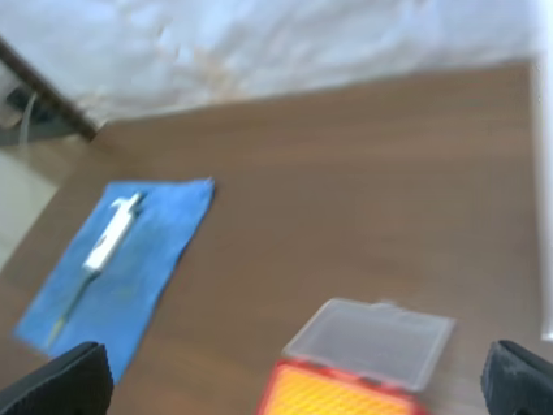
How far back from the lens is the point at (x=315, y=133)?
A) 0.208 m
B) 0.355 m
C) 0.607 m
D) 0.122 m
C
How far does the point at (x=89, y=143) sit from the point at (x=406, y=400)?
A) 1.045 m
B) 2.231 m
A
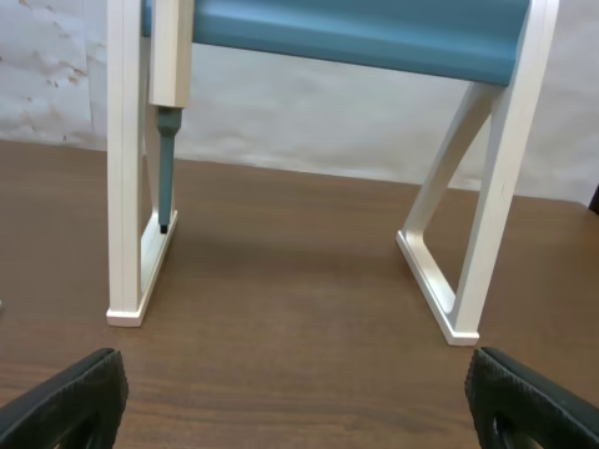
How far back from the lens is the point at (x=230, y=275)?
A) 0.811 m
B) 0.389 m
B
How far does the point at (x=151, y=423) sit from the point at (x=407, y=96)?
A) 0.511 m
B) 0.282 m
A
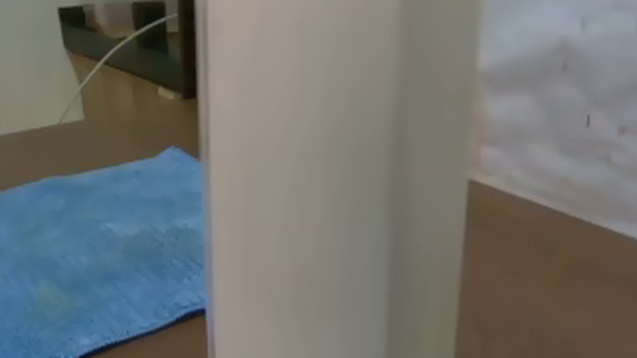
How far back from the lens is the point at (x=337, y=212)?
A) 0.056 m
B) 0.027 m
A
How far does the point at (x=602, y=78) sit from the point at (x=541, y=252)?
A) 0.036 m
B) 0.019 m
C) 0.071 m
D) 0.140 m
D
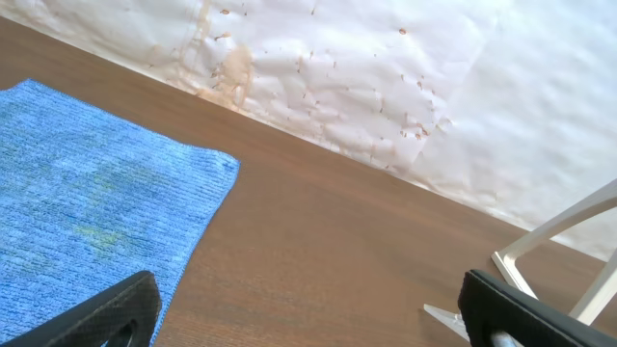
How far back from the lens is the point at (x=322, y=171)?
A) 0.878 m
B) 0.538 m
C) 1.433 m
B
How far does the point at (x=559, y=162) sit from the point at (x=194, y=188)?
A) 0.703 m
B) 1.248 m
A
